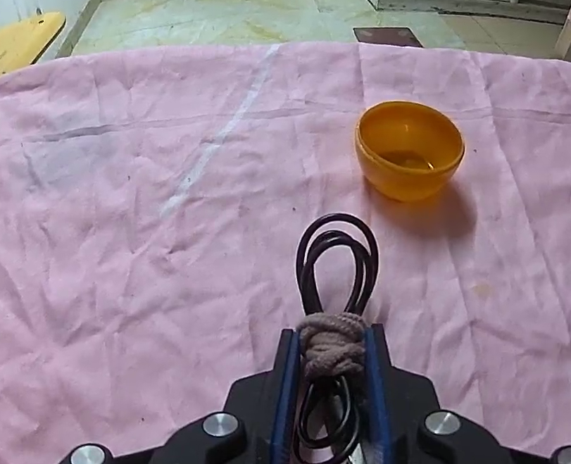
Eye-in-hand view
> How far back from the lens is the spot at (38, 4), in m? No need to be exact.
1.37 metres
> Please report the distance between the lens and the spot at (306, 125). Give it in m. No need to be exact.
0.18 metres
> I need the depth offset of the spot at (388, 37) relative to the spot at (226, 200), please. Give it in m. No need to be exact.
1.50 metres
